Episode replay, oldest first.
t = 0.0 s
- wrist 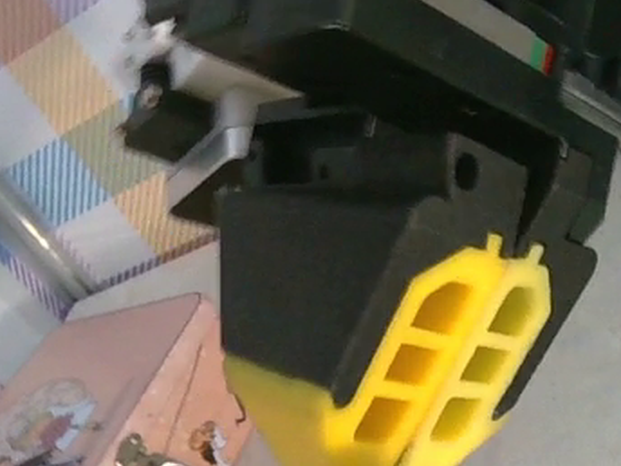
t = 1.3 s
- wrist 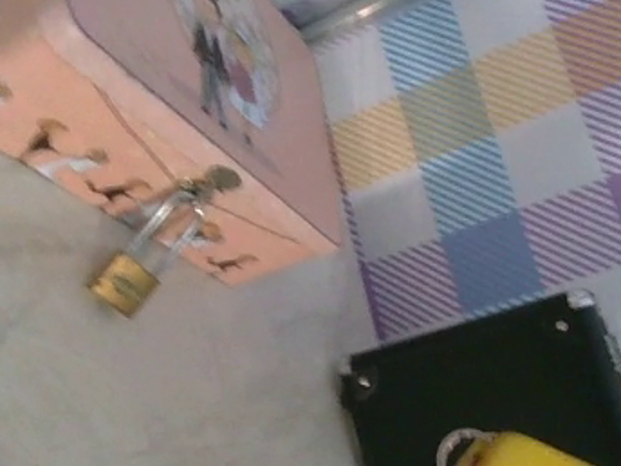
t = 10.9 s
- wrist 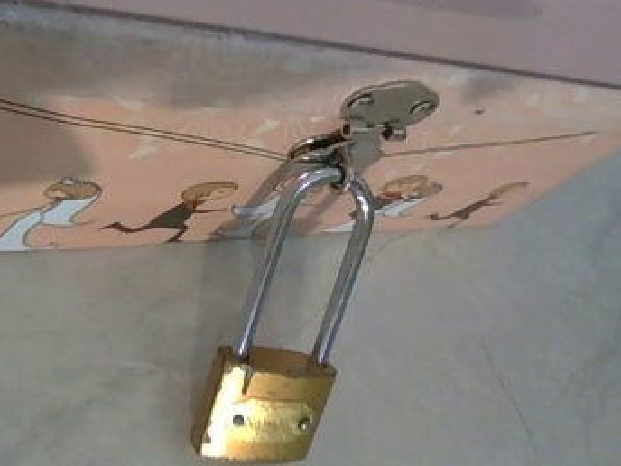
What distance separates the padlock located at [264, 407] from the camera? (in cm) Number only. 16.3
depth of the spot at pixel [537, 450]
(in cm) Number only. 23.1
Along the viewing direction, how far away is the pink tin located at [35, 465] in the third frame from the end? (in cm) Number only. 39.8
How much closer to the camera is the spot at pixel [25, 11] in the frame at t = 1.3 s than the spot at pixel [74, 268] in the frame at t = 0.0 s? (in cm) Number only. 57.2
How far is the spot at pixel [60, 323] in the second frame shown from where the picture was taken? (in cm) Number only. 34.0
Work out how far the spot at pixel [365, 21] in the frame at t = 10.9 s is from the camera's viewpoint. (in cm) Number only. 13.3
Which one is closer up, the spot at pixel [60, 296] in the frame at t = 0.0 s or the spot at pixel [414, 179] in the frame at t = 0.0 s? spot at pixel [414, 179] in the frame at t = 0.0 s
